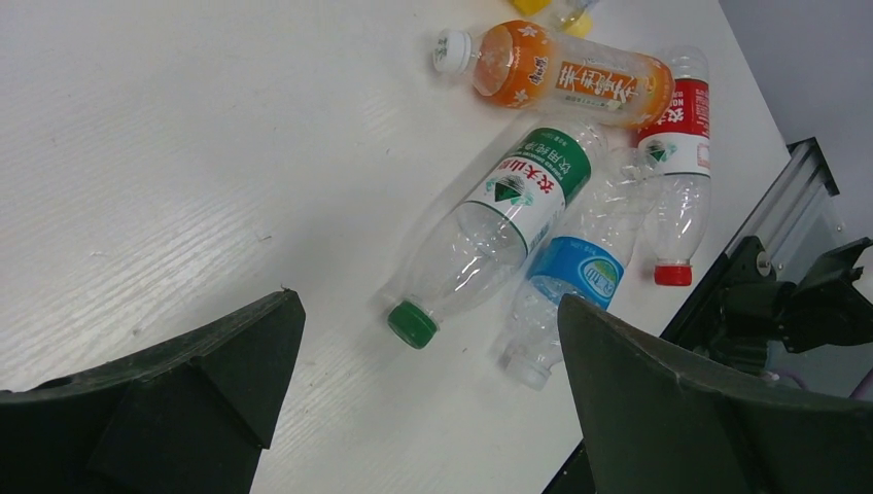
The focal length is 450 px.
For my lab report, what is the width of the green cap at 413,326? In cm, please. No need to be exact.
3 centimeters
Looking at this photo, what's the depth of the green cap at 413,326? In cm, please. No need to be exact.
29 centimeters
